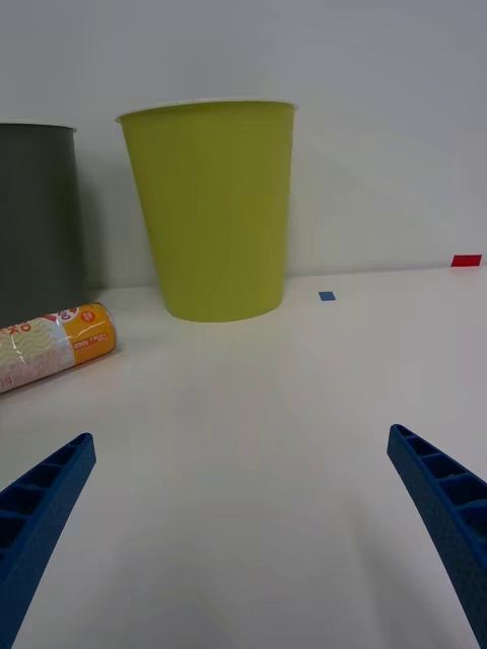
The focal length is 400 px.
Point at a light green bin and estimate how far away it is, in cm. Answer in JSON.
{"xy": [210, 208], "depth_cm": 41.2}
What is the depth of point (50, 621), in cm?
16.7
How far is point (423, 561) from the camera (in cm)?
18.1
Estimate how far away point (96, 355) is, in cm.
38.9
